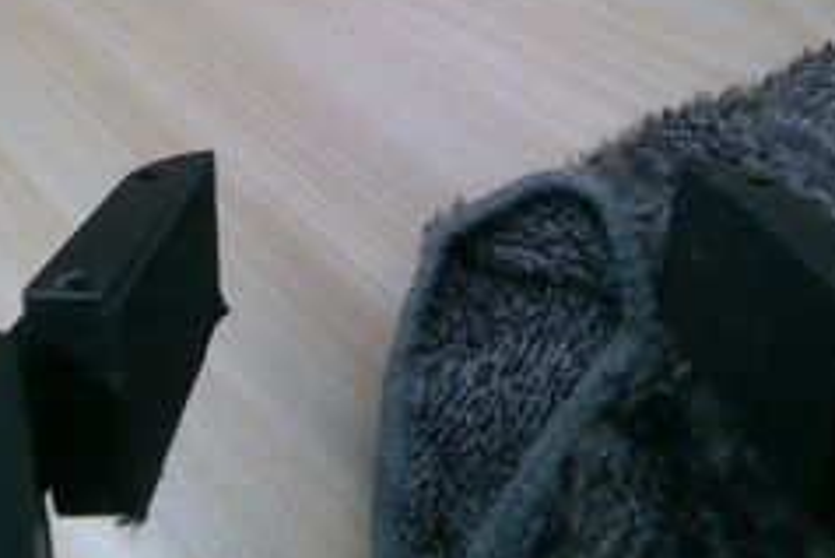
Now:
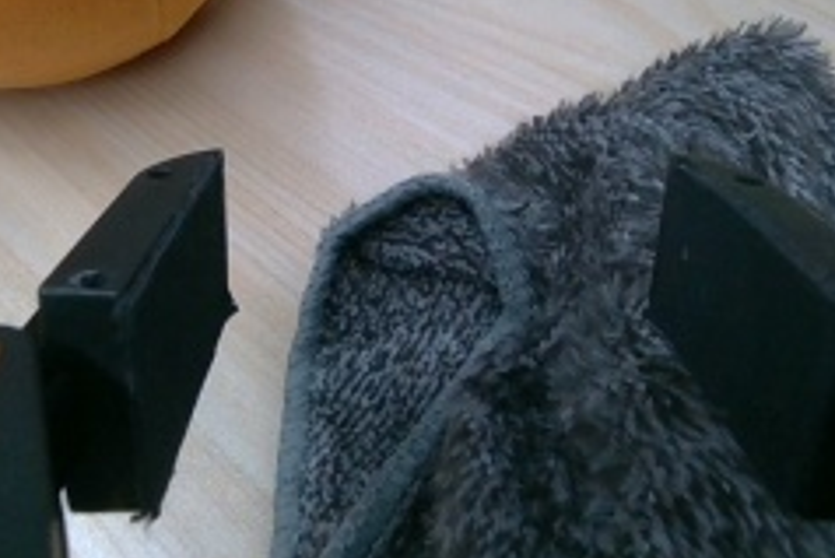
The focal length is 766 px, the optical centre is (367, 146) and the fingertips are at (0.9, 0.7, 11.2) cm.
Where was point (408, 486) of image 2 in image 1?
[529, 522]
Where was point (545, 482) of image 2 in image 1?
[699, 535]
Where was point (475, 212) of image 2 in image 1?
[602, 215]
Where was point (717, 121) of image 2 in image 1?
out of view
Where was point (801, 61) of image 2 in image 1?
out of view
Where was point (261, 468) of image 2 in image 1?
[352, 486]
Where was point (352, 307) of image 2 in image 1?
[455, 312]
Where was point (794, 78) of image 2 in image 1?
out of view
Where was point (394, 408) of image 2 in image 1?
[502, 428]
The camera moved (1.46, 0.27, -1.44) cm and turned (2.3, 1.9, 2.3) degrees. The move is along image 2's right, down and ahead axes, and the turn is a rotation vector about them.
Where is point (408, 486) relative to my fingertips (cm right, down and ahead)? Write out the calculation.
Match in image 1: (529, 522)
Lens distortion: small
With the camera's turn undone = (529, 522) rotated by (-2.3, -1.9, -2.3) degrees = (521, 552)
Disparity in x = 521 - 408 = 113 px
Pixels from centre = 521 - 367 = 154 px
Depth = (focal length * move right - pixels from centre * move ahead) / disparity = (766 * 1.46 - 154 * (-1.44)) / 113 = (1118.36 - (-221.76)) / 113 = 1340.12 / 113 = 11.9 cm
Right of the camera = (x - centre x) * depth / focal length = (408 - 367) * 11.9 / 766 = 0.6 cm
Down from the camera = (y - centre y) * depth / focal length = (486 - 146) * 11.9 / 766 = 5.3 cm
From the fingertips = (right, down, depth) - fingertips = (0.6, 5.3, 11.9) - (0.9, 0.7, 11.2) = (-0.3, 4.6, 0.7) cm
Between the fingers? no
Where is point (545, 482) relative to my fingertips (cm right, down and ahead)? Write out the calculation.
Match in image 1: (699, 535)
Lens distortion: small
With the camera's turn undone = (699, 535) rotated by (-2.3, -1.9, -2.3) degrees = (692, 555)
Disparity in x = 692 - 545 = 147 px
Pixels from centre = 692 - 367 = 325 px
Depth = (focal length * move right - pixels from centre * move ahead) / disparity = (766 * 1.46 - 325 * (-1.44)) / 147 = (1118.36 - (-468)) / 147 = 1586.36 / 147 = 10.8 cm
Right of the camera = (x - centre x) * depth / focal length = (545 - 367) * 10.8 / 766 = 2.5 cm
Down from the camera = (y - centre y) * depth / focal length = (482 - 146) * 10.8 / 766 = 4.7 cm
From the fingertips = (right, down, depth) - fingertips = (2.5, 4.7, 10.8) - (0.9, 0.7, 11.2) = (1.6, 4.0, -0.4) cm
Between the fingers? no
